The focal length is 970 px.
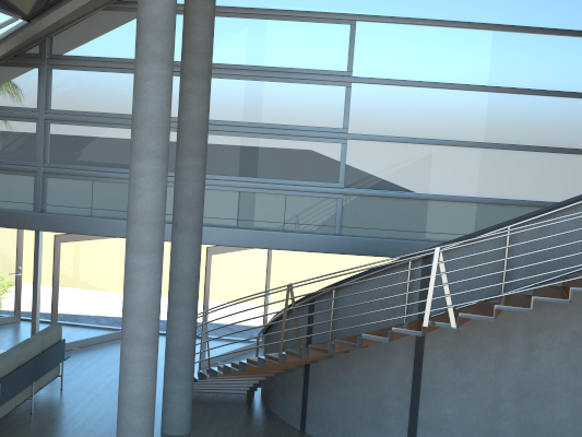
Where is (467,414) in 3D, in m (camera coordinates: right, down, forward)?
(1.99, 2.21, 10.88)

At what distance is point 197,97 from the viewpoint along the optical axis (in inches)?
457

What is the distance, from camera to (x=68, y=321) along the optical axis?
16.0 meters

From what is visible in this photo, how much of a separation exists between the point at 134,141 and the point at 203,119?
238cm

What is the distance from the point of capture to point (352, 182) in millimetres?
15670

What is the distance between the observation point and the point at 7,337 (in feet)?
54.9

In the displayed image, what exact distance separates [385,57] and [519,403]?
22.1 feet

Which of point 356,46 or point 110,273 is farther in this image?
point 110,273

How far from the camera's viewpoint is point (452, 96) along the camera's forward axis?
15609 mm

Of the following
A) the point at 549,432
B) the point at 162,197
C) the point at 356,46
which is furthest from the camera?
the point at 356,46

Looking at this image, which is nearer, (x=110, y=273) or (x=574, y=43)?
(x=574, y=43)

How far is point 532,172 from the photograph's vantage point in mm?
15852

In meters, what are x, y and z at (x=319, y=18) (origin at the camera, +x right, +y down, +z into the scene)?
(0.44, -3.16, 15.42)

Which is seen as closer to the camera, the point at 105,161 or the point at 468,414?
the point at 468,414

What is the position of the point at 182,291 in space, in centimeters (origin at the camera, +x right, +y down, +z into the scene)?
(-132, 89, 1179)

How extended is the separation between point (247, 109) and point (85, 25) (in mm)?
2978

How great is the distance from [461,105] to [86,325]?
7.23 metres

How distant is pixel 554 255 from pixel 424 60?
5858 millimetres

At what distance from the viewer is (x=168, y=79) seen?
9.38 metres

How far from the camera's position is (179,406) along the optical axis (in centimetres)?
1192

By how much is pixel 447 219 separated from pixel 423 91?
2088 millimetres

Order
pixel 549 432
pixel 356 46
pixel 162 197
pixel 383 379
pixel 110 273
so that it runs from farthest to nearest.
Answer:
pixel 110 273, pixel 356 46, pixel 383 379, pixel 549 432, pixel 162 197

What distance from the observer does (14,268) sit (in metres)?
17.9
